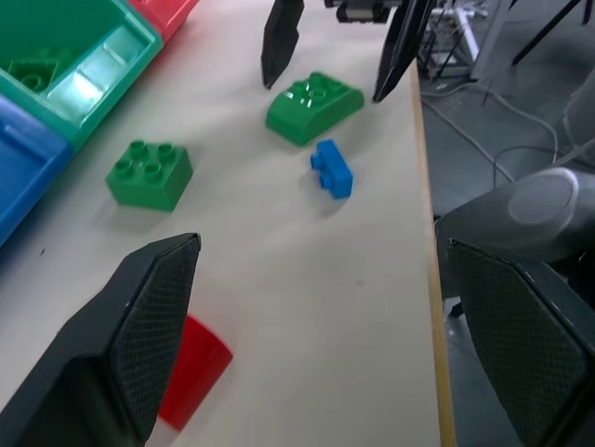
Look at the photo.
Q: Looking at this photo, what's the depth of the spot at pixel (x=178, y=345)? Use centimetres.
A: 8.3 cm
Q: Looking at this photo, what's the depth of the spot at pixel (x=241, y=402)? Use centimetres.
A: 12.7 cm
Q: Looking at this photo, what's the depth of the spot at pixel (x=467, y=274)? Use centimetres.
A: 9.4 cm
